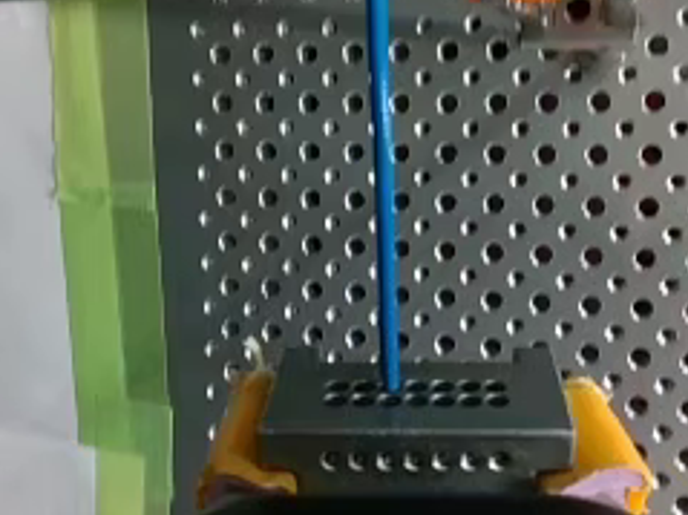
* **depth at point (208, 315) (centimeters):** 40.2
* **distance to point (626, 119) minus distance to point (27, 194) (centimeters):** -9.4
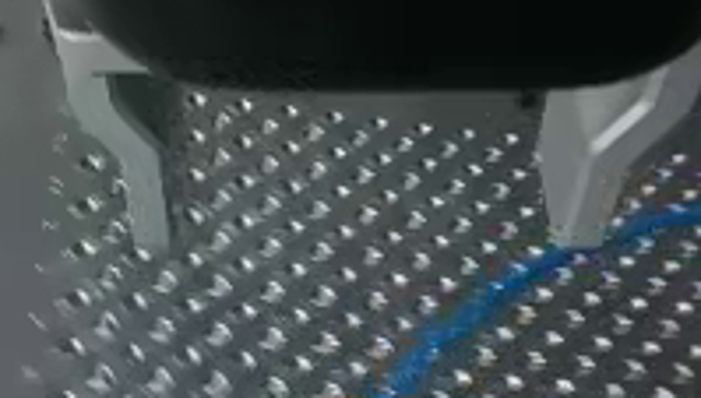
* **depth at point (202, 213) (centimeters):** 41.6
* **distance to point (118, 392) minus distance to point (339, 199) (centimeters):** -7.3
